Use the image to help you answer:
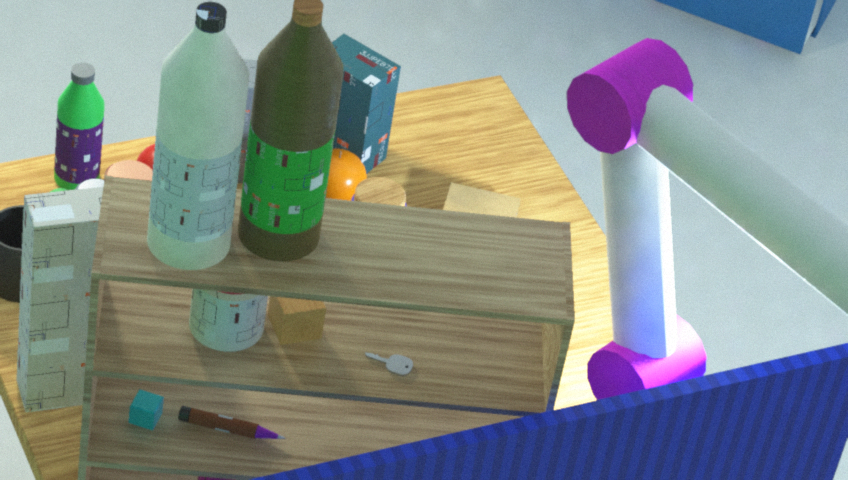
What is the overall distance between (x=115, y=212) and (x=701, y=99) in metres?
2.30

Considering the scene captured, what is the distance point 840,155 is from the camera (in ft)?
16.23

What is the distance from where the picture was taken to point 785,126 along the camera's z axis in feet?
16.36

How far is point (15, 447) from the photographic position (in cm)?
417.0

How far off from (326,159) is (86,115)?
29.65 inches

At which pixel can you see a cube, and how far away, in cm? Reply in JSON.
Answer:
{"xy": [146, 409], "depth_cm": 303.8}

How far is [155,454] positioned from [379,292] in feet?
1.19

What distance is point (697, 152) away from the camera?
2.92m

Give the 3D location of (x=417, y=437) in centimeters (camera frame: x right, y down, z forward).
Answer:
(-0.7, 22.6, 310.2)

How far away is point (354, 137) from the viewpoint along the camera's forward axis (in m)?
3.60

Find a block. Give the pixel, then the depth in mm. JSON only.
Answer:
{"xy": [296, 319], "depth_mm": 2957}

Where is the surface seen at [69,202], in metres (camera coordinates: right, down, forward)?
(-0.404, -0.043, 3.088)

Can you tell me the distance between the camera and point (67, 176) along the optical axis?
11.601 feet

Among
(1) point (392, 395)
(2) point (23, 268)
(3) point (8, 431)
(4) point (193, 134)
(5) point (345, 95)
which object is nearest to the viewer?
(4) point (193, 134)

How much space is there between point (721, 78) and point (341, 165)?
5.463 ft

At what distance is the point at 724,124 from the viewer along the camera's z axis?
4968 millimetres

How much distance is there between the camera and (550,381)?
2936mm

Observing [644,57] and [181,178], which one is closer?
[181,178]

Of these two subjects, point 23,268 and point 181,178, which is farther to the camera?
point 23,268
